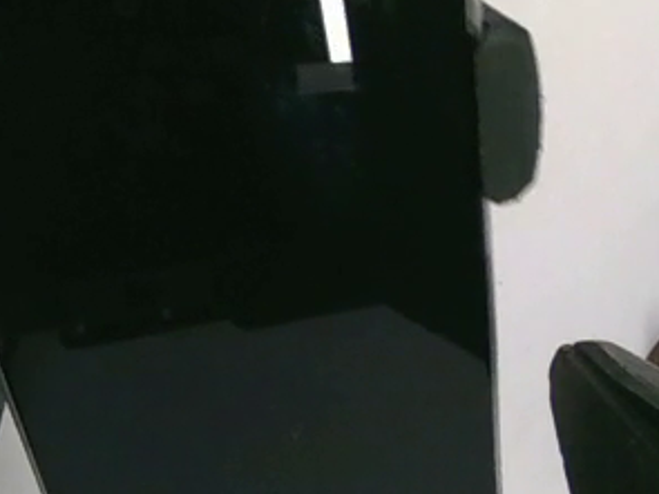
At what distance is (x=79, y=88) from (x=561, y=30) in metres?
0.404

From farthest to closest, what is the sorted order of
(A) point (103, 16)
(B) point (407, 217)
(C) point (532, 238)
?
(C) point (532, 238) → (B) point (407, 217) → (A) point (103, 16)

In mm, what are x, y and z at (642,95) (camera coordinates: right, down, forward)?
(163, -80, 509)

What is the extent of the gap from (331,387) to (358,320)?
0.012 m

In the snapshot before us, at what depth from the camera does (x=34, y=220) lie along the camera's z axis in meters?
0.118

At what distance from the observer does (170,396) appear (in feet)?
0.441

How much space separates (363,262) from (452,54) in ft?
0.099

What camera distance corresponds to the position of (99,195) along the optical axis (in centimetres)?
11.8

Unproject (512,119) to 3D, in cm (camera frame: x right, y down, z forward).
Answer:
(2.3, -1.6, 12.4)

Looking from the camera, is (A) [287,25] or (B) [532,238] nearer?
(A) [287,25]

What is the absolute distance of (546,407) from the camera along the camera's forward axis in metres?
0.474

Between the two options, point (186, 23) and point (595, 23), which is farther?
point (595, 23)

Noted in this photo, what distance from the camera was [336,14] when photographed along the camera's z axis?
0.113 m

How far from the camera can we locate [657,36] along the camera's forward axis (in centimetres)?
51.6

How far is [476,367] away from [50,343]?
0.199 ft

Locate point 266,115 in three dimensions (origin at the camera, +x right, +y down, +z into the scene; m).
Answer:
(-0.008, -0.016, 0.117)

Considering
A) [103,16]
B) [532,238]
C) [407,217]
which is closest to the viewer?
[103,16]

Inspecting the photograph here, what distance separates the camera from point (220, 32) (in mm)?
111

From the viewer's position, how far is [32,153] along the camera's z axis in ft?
0.372

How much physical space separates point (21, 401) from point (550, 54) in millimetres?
392

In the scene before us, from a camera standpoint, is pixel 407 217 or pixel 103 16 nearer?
pixel 103 16

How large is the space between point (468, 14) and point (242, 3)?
27mm

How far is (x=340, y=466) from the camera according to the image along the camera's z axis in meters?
0.146
